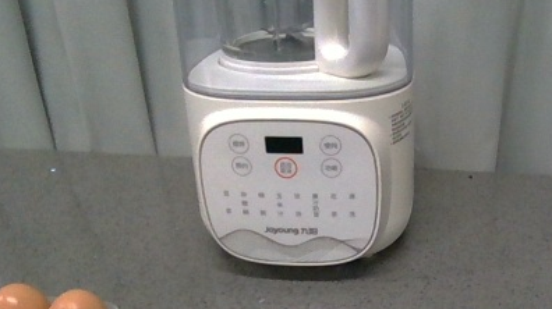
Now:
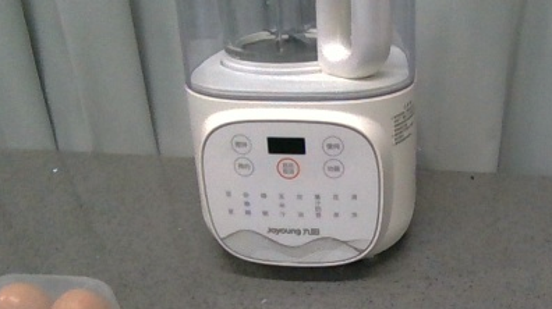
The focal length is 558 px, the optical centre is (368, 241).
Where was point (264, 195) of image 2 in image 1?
[261, 194]
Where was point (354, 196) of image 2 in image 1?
[352, 196]
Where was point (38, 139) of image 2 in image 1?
[36, 139]
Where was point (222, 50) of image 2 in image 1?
[219, 50]
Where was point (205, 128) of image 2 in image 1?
[203, 128]
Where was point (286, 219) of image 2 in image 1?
[284, 218]
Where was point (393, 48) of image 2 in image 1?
[391, 46]
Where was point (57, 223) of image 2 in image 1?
[55, 223]
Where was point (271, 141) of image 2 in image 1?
[268, 140]
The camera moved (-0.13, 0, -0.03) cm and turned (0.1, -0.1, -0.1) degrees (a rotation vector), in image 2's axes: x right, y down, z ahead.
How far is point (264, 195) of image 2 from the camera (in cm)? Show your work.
Match in image 1: (261, 194)
Lens distortion: small
With the camera's turn undone = (261, 194) rotated by (-0.1, 0.1, 0.1) degrees = (262, 195)
Parallax in x = 262 - 264 = -2 px, too small to triangulate
Depth by eye ≈ 45.6 cm
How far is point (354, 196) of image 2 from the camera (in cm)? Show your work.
Match in image 1: (352, 196)
Lens distortion: small
With the camera's turn undone = (352, 196) rotated by (-0.1, 0.1, 0.1) degrees = (353, 197)
Parallax in x = 353 - 354 = -1 px, too small to triangulate
Depth by eye ≈ 45.6 cm
